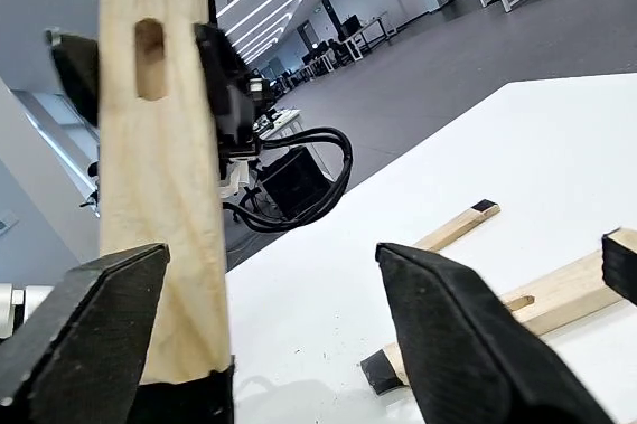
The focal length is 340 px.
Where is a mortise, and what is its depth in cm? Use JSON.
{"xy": [150, 68], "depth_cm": 16.6}
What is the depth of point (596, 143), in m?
0.392
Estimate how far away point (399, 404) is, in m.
0.287
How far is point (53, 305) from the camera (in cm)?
6.3
